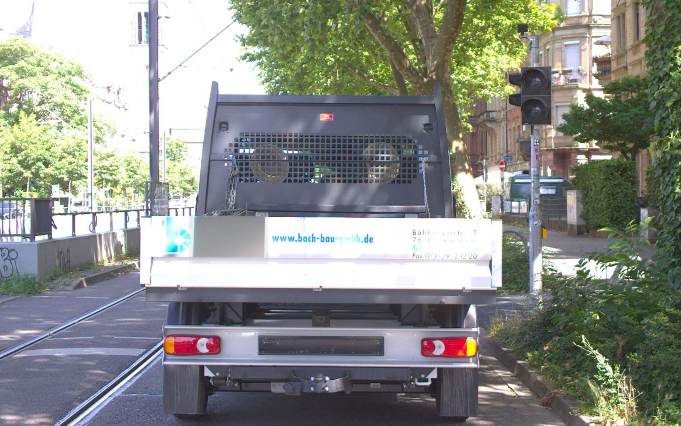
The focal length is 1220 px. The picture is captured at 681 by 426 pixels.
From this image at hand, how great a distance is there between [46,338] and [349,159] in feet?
18.0

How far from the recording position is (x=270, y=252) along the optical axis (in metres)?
6.80

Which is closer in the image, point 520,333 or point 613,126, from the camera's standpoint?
point 520,333

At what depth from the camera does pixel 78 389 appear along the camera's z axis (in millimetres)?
9588

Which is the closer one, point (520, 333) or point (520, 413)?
point (520, 413)

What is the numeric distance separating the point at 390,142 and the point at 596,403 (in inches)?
96.8

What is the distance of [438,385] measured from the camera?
7.16 metres

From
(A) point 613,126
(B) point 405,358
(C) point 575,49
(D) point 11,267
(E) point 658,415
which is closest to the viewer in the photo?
(B) point 405,358

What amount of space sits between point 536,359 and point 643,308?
1.35m

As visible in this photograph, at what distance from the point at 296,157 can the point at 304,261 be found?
2528mm

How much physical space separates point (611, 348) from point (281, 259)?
352 centimetres

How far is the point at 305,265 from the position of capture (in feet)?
22.4

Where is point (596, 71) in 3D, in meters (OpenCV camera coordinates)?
(16.45, -8.67, 77.51)

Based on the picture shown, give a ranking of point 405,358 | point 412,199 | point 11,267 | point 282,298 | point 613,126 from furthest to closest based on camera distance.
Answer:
1. point 613,126
2. point 11,267
3. point 412,199
4. point 405,358
5. point 282,298

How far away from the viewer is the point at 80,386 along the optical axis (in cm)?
970

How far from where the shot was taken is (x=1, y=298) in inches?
698

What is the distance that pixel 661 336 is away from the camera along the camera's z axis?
8.63 metres

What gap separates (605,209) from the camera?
3935 cm

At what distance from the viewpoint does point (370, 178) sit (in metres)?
9.28

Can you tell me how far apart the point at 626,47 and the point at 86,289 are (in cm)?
4813

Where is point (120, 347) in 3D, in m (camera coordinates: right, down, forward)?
(-2.20, 1.38, 12.23)

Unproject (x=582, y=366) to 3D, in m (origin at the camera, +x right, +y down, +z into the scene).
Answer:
(1.94, 1.24, 9.66)

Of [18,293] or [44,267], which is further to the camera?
[44,267]
